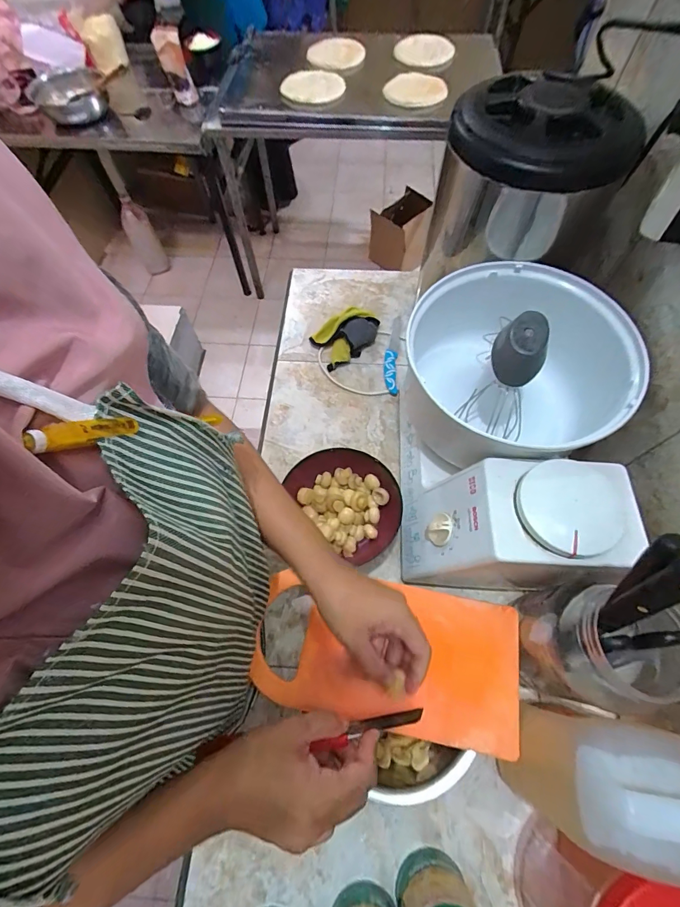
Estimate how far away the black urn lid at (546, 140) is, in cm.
45.4
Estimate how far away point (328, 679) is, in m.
0.410
